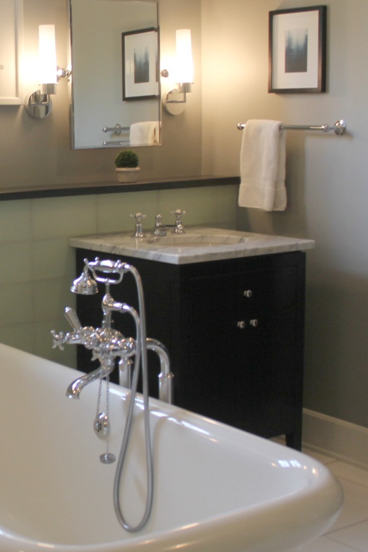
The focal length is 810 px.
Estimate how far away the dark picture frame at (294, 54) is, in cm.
324.8
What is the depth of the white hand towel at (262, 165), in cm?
333.6
